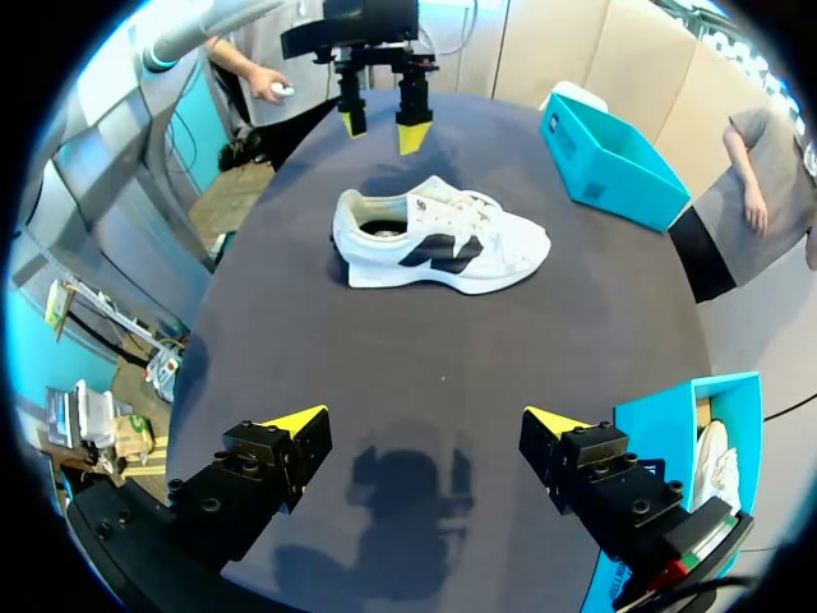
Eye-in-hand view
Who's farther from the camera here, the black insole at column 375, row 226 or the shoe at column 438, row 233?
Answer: the black insole
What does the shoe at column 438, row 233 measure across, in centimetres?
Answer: 12.6 centimetres
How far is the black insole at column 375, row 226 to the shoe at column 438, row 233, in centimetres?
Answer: 9.7 centimetres
